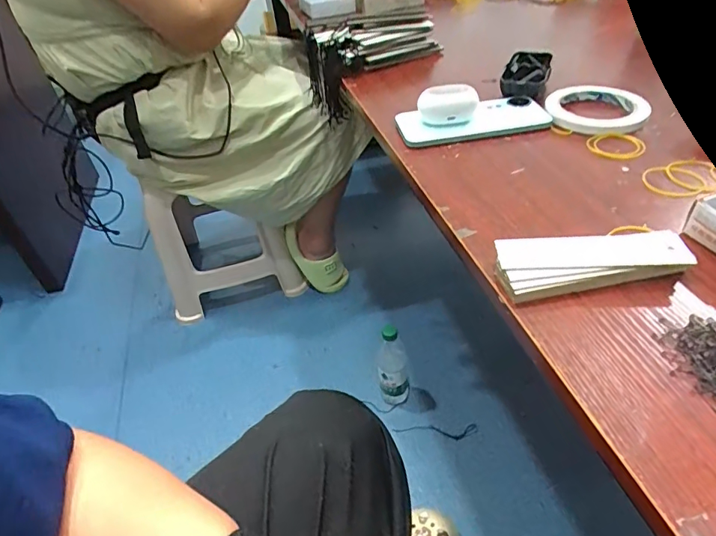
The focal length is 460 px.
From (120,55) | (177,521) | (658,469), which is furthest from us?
(120,55)

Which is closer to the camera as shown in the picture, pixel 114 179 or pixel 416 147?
pixel 416 147

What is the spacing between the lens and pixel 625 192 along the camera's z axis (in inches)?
16.00

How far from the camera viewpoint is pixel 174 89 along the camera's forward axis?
2.973ft

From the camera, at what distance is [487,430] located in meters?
1.028

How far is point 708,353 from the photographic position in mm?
273

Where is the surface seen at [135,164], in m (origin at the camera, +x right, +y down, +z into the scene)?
(-0.502, -0.235, 1.049)

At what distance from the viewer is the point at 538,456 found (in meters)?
0.986

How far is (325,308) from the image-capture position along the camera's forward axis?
1376 millimetres

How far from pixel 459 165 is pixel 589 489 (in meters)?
0.789

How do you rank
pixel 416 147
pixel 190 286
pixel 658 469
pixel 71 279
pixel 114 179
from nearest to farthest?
pixel 658 469, pixel 416 147, pixel 114 179, pixel 190 286, pixel 71 279

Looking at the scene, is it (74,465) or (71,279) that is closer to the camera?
(74,465)

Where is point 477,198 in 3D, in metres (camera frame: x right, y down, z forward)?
(0.106, -0.062, 0.413)

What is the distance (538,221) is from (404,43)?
424 millimetres

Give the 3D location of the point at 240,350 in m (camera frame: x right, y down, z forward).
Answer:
(-0.345, 0.242, 1.355)

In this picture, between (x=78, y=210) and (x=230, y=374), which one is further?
(x=230, y=374)

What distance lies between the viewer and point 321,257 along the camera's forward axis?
4.294 feet

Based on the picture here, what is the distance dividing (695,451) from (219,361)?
1276 mm

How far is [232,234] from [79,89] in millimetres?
709

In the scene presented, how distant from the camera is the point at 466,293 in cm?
128.2

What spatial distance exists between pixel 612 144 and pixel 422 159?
0.630ft

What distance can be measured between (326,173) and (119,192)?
0.545 meters

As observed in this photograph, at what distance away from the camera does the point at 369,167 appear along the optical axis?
172.2 cm
